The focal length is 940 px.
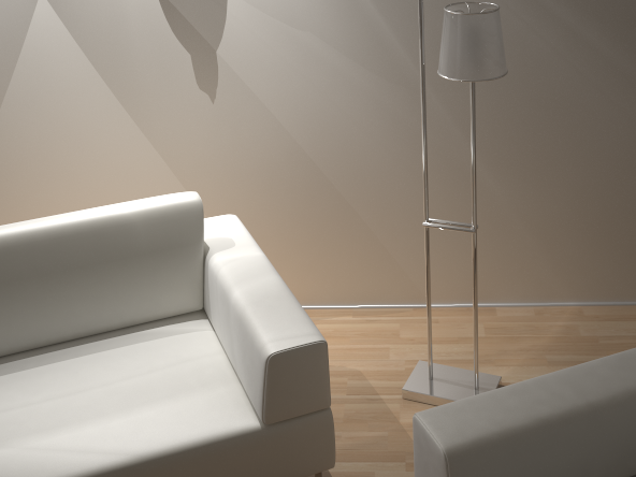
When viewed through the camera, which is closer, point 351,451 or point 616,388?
point 616,388

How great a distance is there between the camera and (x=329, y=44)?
10.9ft

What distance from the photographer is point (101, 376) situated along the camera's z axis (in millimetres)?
2729

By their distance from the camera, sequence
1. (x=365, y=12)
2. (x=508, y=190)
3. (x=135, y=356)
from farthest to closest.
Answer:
(x=508, y=190)
(x=365, y=12)
(x=135, y=356)

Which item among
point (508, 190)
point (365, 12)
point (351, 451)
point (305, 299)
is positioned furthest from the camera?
point (305, 299)

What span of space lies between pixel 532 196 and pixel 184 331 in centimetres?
140

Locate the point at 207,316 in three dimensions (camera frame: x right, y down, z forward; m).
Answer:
(-0.34, 0.23, 3.03)

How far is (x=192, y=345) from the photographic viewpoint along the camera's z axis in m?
2.85

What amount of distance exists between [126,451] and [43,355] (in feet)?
1.77

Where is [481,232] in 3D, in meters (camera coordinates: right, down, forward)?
(0.62, -0.02, 3.60)

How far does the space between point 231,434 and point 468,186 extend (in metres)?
1.44

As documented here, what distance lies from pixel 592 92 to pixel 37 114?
2053 millimetres

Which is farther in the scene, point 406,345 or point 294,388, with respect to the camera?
point 406,345

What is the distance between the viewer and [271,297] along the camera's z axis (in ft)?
8.86

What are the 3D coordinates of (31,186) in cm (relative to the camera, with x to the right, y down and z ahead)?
(-110, -20, 367)

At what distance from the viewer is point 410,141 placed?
11.3ft

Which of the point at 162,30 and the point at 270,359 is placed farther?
the point at 162,30

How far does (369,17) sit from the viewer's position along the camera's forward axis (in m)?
3.27

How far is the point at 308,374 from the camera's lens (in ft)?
8.23

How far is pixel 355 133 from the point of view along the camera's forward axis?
3.46m

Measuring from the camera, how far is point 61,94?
3492mm

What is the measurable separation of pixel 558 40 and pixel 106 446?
1974 millimetres

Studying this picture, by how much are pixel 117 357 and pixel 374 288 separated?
122 cm
